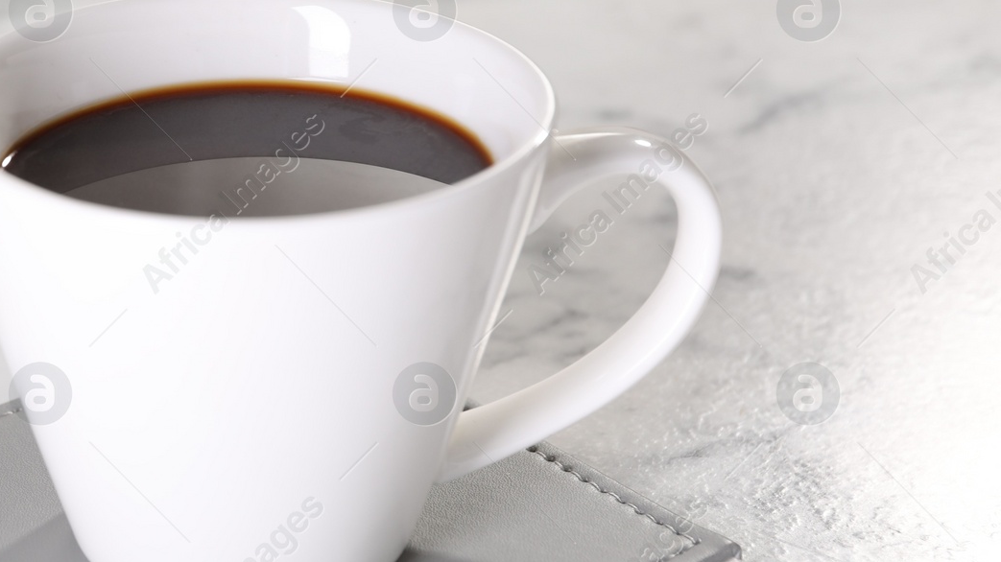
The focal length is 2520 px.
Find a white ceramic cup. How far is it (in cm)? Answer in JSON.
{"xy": [279, 310], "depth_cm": 33.4}
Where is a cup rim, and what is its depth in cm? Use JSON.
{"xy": [279, 218], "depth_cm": 33.3}
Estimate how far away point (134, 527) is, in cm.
36.1
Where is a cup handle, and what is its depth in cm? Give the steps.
Position in the image: (637, 331)
Edges: (450, 479), (680, 151)
Apparent size = √((680 - 450)² + (479 - 151)²) = 401 px
Real size ≈ 5.9 cm
Depth = focal length × real size / apparent size = 2520 × 5.9 / 401 = 37.1 cm
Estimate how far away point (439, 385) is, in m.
0.354
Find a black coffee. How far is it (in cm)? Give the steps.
Position in the image: (248, 152)
Edges: (3, 161), (487, 152)
Apparent size = √((487 - 3)² + (161 - 152)²) = 484 px
Real size ≈ 7.1 cm
Depth = focal length × real size / apparent size = 2520 × 7.1 / 484 = 37.0 cm
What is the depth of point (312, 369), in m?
0.340
